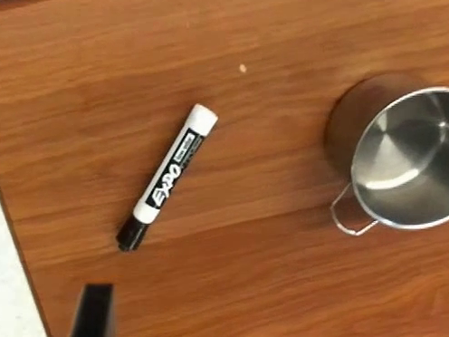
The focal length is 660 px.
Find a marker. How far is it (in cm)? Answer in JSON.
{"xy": [167, 178], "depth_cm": 47.5}
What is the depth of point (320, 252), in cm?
52.0
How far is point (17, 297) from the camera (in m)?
1.392
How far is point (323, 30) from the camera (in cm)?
45.0
